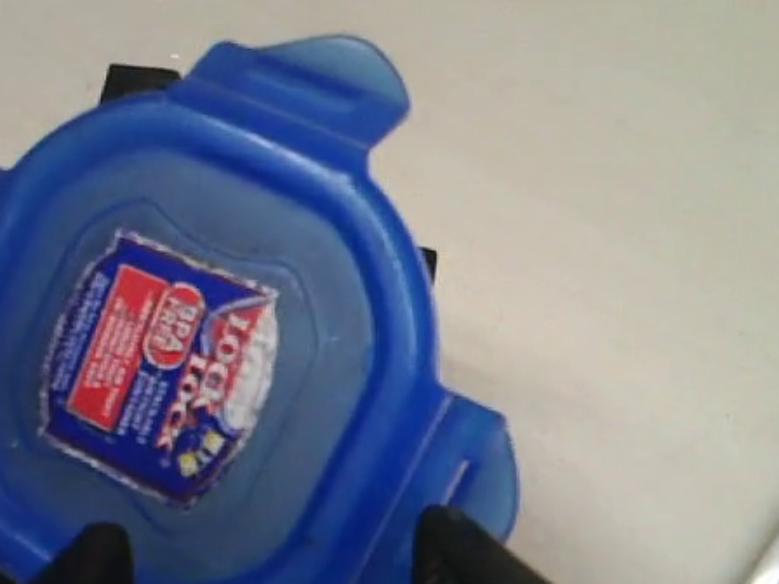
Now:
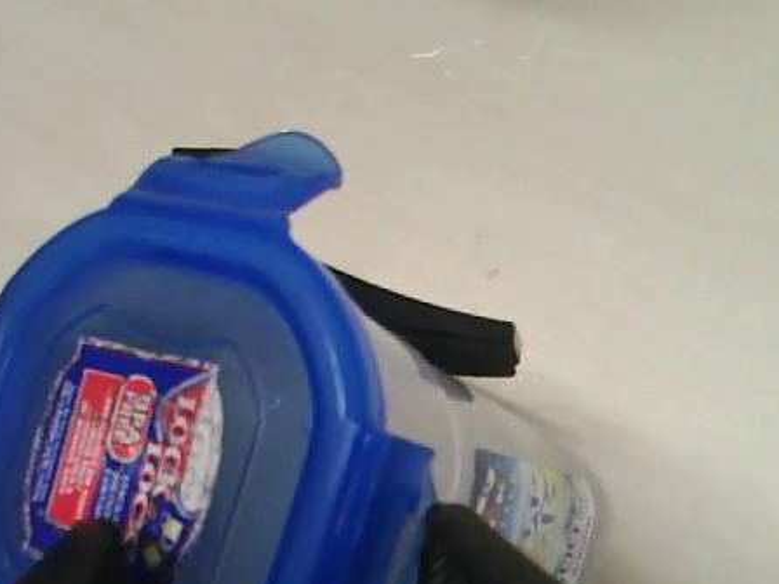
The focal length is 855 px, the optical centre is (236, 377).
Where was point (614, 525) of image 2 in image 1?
hidden
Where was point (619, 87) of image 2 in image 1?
[443, 96]
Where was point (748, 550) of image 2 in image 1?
[538, 464]
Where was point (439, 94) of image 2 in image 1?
hidden
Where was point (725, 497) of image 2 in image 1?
[521, 424]
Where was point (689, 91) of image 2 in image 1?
[496, 102]
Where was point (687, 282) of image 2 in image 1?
[494, 255]
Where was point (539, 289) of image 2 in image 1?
hidden
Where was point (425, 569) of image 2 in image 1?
on the gripper
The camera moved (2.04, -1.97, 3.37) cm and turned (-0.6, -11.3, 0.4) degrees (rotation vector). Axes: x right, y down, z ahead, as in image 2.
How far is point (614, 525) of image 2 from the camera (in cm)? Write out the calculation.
In image 1: hidden, so can't triangulate
Estimated depth ≈ 23.8 cm
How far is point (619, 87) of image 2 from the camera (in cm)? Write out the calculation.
In image 1: (443, 96)
Lens distortion: small
With the camera's turn undone = (443, 96) rotated by (0.6, 11.3, -0.4) degrees = (632, 63)
Shift in y = 63 - 87 = -24 px
Pixels from centre = 63 - 377 = -314 px
Depth = (focal length · move down - pixels from centre · move ahead) / shift = (855 · (-1.97) - (-314) · 3.37) / (-24) = (-1684.35 - (-1058.18)) / (-24) = -626.17 / (-24) = 26.1 cm
